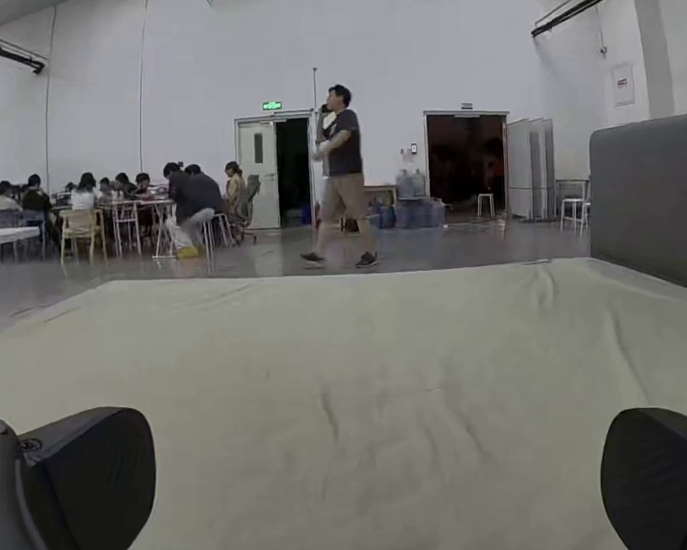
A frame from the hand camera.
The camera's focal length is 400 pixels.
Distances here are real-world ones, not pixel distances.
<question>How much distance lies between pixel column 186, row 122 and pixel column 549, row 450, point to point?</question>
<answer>About 25.1 feet</answer>
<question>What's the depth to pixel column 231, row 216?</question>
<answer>About 18.2 feet</answer>
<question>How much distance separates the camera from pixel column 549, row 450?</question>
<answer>About 1.4 feet</answer>
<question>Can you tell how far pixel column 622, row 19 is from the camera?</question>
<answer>About 17.8 feet</answer>
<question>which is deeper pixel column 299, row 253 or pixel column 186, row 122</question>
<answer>Pixel column 186, row 122</answer>
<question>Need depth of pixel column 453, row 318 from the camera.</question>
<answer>About 3.1 feet</answer>
